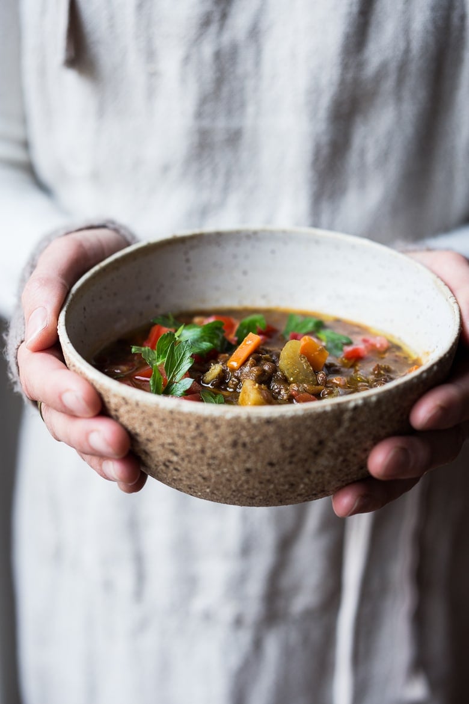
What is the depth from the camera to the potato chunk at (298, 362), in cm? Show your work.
Edges: (291, 339), (312, 385)
Actual size across the view ≈ 2.3 cm
Apparent size = √((312 − 291)² + (385 − 339)²) = 51 px
Focal length ≈ 1470 px
Distance from the camera = focal length × actual size ÷ apparent size = 1470 × 2.3 ÷ 51 = 66.3 cm
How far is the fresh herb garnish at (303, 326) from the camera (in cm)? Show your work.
Edges: (282, 333), (323, 322)
Actual size across the view ≈ 2.1 cm
Apparent size = √((323 − 282)² + (333 − 322)²) = 42 px
Distance from the camera = focal length × actual size ÷ apparent size = 1470 × 2.1 ÷ 42 = 73.5 cm
